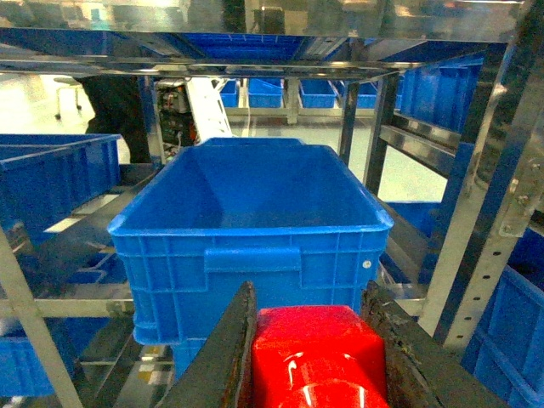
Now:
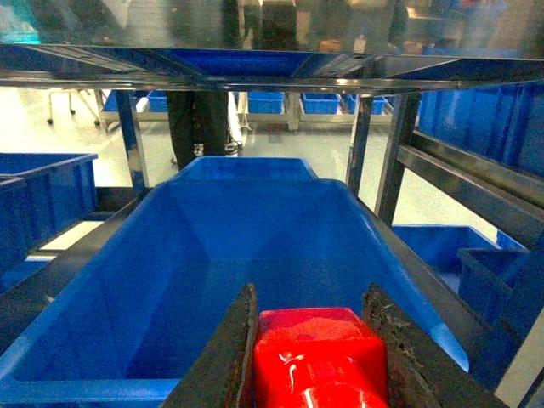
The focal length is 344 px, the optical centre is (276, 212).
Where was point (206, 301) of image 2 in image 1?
hidden
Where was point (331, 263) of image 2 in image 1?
[321, 212]
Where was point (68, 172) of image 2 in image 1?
[98, 148]
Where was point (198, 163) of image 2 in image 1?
[208, 141]
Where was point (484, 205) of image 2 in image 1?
[442, 164]
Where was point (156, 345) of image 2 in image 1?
hidden
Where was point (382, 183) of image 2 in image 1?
[369, 159]
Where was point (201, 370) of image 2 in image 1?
on the gripper
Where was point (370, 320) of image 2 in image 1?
on the gripper
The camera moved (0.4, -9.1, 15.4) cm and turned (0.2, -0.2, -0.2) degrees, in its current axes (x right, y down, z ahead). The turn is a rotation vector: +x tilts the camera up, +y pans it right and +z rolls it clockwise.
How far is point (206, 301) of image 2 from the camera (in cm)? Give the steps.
Same point in image 1: hidden, so can't triangulate
Depth ≈ 55.7 cm
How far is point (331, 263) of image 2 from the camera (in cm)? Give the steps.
Same point in image 1: (321, 212)
Lens distortion: small
Without the rotation = (321, 212) rotated by (-0.2, 0.2, 0.2) degrees = (322, 213)
Parallax in y = 213 - 263 = -50 px
Pixels from centre = 213 - 212 = 1 px
Depth = (focal length · move down - pixels from centre · move ahead) / parallax = (344 · (-9.1) - 1 · 15.4) / (-50) = (-3130.4 - 15.4) / (-50) = -3145.8 / (-50) = 62.9 cm
